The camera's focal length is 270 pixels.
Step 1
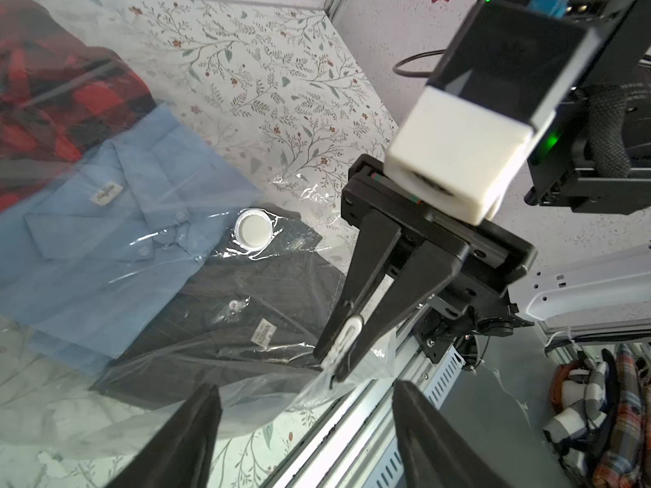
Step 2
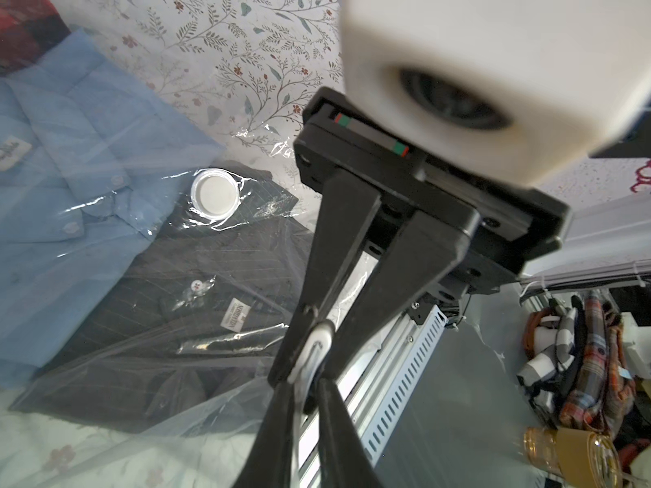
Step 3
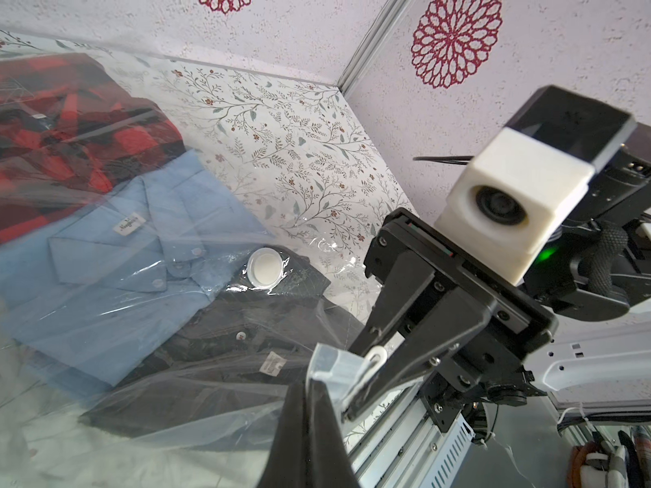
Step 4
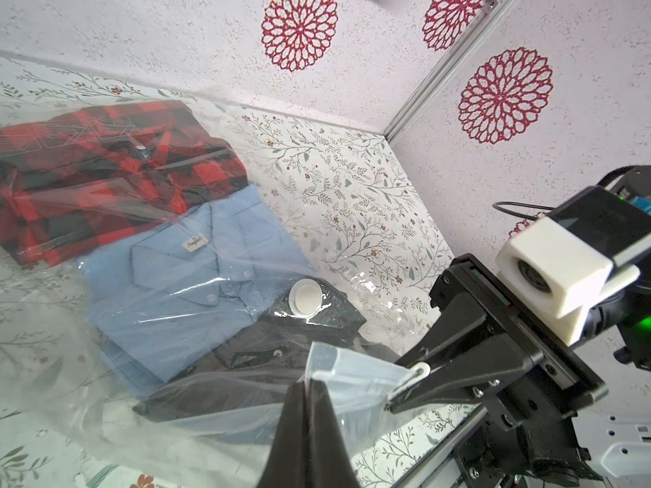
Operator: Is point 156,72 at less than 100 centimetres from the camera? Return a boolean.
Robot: True
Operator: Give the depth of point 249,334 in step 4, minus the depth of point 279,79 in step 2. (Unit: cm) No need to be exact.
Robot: -9 centimetres
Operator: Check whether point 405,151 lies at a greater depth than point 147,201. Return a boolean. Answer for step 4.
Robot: True
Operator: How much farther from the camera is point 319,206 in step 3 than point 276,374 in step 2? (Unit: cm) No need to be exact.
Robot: 44 centimetres
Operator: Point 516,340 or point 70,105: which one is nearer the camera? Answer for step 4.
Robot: Point 516,340
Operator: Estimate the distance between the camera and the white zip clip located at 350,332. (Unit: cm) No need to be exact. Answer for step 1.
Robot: 14 centimetres
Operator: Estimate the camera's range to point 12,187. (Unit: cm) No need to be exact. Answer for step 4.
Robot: 29 centimetres
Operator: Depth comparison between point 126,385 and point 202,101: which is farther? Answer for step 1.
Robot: Point 202,101
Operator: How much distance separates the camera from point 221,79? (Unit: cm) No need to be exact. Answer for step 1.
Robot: 47 centimetres
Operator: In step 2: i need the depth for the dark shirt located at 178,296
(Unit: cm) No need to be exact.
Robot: 29 centimetres
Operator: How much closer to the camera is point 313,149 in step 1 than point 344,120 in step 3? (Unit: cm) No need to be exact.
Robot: 22 centimetres
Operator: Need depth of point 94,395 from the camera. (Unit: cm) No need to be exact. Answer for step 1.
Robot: 26 centimetres
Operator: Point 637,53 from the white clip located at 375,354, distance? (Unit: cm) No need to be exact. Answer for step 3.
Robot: 74 centimetres
